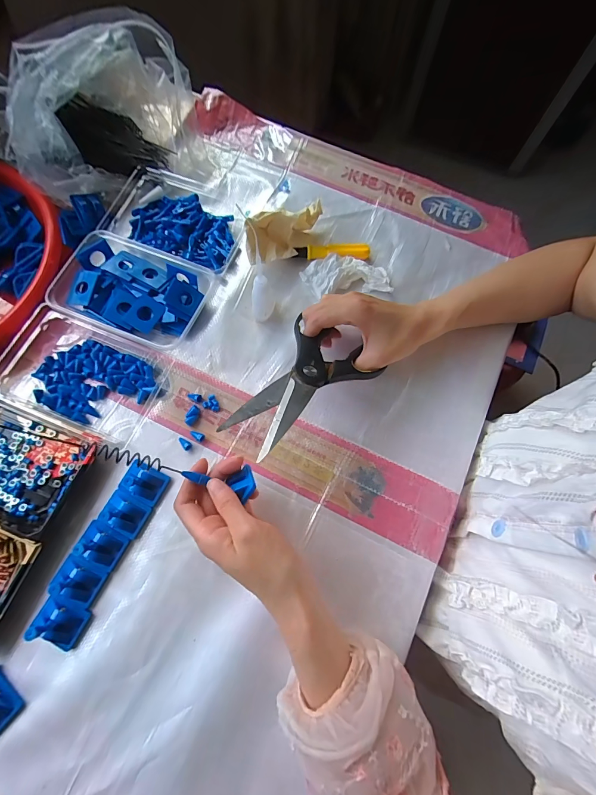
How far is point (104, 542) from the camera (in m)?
0.320
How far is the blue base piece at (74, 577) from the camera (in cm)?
32.2
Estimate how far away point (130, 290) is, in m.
0.388
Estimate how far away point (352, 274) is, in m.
0.420
